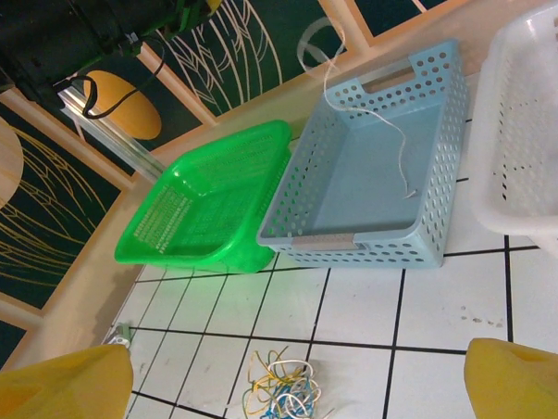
(1) The blue basket at pixel column 338, row 212 is where the white basket at pixel column 527, row 132 needs to go. Does it have to move closer to the camera or farther from the camera?
Solution: farther
(2) From the blue basket at pixel column 338, row 212, is the white basket at pixel column 527, row 132 down or up in the frame?
Solution: up
(3) Moving the blue basket at pixel column 338, row 212 toward the white basket at pixel column 527, row 132: is that a move to the left or to the right in this view?
Solution: right
